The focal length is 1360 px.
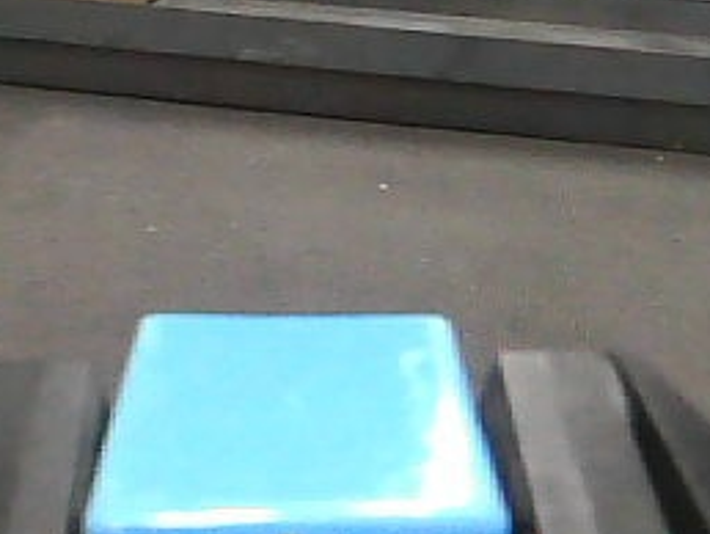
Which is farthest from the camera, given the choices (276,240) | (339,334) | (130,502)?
(276,240)

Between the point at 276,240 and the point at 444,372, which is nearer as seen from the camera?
the point at 444,372

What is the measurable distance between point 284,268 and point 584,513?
2.339 ft

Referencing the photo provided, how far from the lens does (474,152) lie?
96.5 cm

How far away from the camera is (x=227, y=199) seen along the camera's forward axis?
88.0cm

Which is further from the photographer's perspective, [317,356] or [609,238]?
[609,238]

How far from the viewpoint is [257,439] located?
0.10 metres

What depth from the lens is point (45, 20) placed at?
3.256ft

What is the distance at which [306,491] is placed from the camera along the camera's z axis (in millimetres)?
95

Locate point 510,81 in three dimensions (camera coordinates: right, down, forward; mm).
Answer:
(111, -132, 969)

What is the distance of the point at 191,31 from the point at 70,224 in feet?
0.70

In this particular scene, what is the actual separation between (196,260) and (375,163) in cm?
18.3

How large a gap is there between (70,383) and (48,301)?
26.14 inches

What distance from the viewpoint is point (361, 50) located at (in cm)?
97.4

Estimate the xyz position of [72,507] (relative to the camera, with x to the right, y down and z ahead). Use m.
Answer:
(-0.019, 0.016, 0.095)

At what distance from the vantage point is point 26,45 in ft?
3.32

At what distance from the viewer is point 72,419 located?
104 millimetres

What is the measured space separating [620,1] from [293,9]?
0.29 metres

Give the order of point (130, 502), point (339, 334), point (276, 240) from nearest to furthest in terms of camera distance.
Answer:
point (130, 502) < point (339, 334) < point (276, 240)

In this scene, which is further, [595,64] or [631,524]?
[595,64]

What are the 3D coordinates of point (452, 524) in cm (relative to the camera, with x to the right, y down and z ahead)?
(0.6, 1.7, 9.4)

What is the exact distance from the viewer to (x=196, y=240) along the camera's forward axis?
82.9 cm
